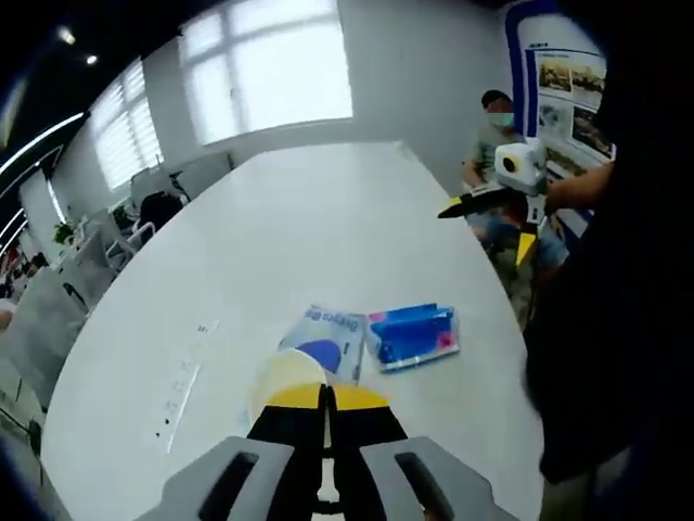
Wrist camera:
How far is the surface at (152,331) from where the picture was taken?
A) 23.2 cm B) 41.2 cm
B

Does the camera see the surface at (423,98) at a greater distance than the surface at (438,424)?
A) Yes B) No
A

What is the distance between the surface at (347,151) and the surface at (414,276), measured point to point?
A) 196.6 cm B) 112.6 cm C) 343.1 cm D) 64.5 cm
B

Where along the depth axis is the surface at (191,113), counting from the camera?
A) 154.6 cm B) 77.6 cm C) 39.0 cm
A

Does the surface at (347,151) or the surface at (351,282) sit farther from the camera?
A) the surface at (347,151) B) the surface at (351,282)
A

